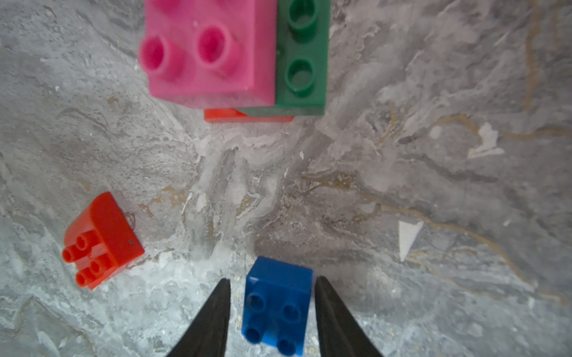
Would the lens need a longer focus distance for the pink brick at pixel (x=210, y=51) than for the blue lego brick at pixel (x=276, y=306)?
No.
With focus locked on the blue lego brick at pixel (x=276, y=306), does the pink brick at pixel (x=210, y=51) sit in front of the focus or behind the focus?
In front of the focus.
